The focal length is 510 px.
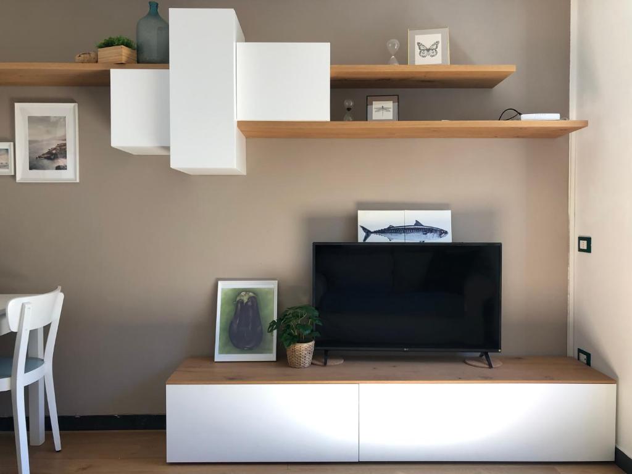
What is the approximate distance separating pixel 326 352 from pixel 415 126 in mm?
1244

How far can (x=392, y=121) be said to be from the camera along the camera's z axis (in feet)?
8.23

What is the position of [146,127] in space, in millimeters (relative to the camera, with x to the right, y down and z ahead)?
(-814, -527, 2447)

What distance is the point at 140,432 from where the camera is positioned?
285 cm

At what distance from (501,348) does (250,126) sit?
179cm

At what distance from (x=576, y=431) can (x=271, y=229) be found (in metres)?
1.83

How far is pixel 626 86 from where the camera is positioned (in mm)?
2311

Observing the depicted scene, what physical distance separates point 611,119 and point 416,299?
128 cm

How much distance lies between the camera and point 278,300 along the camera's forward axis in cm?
287

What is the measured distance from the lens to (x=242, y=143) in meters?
2.65

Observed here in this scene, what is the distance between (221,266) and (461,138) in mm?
1517

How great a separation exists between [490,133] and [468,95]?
281mm

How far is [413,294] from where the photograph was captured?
8.82 feet

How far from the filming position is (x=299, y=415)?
8.00 ft

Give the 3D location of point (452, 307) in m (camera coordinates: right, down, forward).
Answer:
(0.72, 0.37, 2.68)

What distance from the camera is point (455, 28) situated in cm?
280

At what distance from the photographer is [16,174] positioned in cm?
280

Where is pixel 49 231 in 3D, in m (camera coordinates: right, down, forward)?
(-1.48, -0.03, 2.84)

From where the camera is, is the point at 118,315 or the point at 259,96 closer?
the point at 259,96
